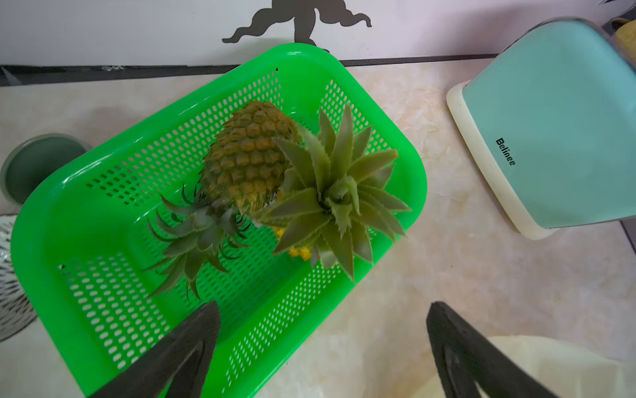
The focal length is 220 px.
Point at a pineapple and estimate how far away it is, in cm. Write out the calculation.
Location: (336, 201)
Edges: (277, 243), (377, 152)
Span in pixels = √((377 - 277)² + (243 - 152)²) = 135 px
Actual span ≈ 7.5 cm
Distance = focal length × actual span / span in pixels = 220 × 7.5 / 135 = 12.2 cm
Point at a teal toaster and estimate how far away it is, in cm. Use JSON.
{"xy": [544, 113], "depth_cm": 29.3}
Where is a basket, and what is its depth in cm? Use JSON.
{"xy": [82, 245], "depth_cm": 22.3}
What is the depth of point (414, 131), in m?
0.402
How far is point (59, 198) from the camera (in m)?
0.204
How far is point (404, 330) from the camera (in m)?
0.314
